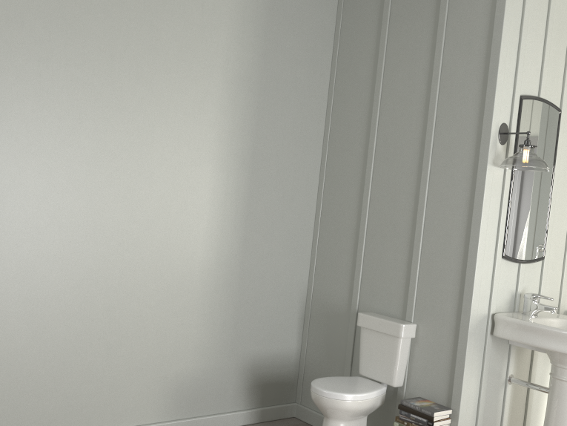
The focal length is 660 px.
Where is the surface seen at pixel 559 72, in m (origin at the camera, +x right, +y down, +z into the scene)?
(1.51, -0.77, 3.66)

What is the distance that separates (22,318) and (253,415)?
5.17ft

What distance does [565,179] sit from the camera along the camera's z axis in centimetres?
380

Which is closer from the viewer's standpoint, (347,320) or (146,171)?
(146,171)

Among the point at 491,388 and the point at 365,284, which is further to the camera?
the point at 365,284

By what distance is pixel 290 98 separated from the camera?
13.0 feet

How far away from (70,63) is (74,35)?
0.44 feet

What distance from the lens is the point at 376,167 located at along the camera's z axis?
12.5ft

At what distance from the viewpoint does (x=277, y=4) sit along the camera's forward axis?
3.83 metres

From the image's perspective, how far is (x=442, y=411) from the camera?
322 cm

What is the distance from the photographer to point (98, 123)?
3.17 m

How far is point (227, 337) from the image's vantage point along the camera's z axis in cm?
378

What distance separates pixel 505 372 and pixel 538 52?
5.58 ft

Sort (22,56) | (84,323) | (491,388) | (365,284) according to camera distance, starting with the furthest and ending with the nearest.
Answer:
(365,284), (491,388), (84,323), (22,56)

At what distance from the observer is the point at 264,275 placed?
12.9 feet

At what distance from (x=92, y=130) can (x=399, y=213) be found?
5.59 feet

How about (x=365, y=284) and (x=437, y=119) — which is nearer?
(x=437, y=119)

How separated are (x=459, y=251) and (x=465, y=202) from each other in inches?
9.9

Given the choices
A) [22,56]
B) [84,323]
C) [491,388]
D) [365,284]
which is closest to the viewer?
[22,56]

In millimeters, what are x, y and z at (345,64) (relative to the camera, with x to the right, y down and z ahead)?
(383, -916, 4064)

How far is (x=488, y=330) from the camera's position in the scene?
3385 millimetres

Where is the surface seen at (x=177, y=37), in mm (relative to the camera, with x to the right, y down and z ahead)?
(-554, -918, 3418)

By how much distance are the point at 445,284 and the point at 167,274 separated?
1455 millimetres
